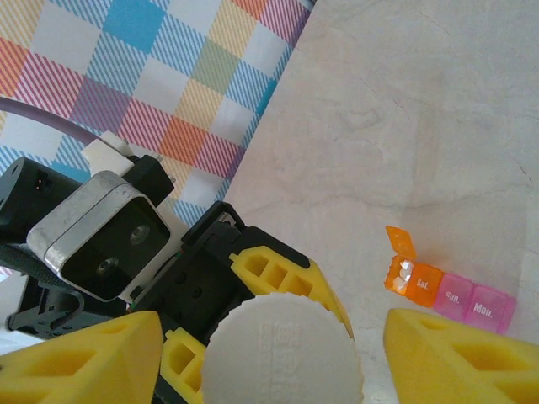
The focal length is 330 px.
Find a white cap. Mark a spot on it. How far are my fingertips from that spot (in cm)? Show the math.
Where the fingertips would meet: at (270, 327), depth ≈ 9.3 cm
White cap: at (281, 349), depth ≈ 8.4 cm
Ahead = object depth − fingertip depth = 8.4 − 9.3 = -0.9 cm
Right of the fingertips ≈ 0.3 cm
Down from the fingertips ≈ 0.2 cm
Total distance = √(ahead² + right² + down²) = √((-0.9)² + 0.3² + 0.2²) = 1.0 cm
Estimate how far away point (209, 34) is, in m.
0.676
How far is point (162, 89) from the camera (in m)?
0.674
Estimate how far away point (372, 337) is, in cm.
37.9
